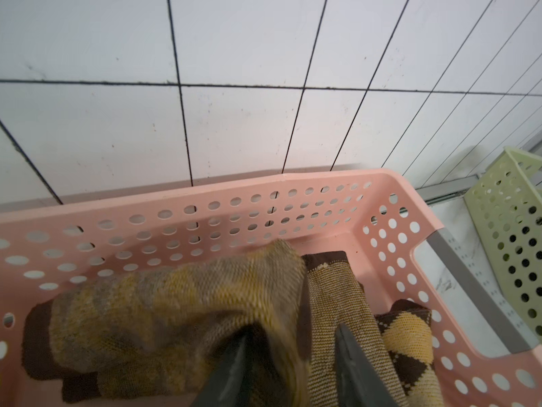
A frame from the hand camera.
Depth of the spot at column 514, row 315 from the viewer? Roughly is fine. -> 13 cm
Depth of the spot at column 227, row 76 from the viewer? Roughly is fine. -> 13 cm
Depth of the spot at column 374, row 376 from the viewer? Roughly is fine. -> 6 cm
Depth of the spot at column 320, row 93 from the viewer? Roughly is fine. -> 16 cm
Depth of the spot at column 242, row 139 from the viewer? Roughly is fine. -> 17 cm
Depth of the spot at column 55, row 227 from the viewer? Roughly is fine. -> 13 cm
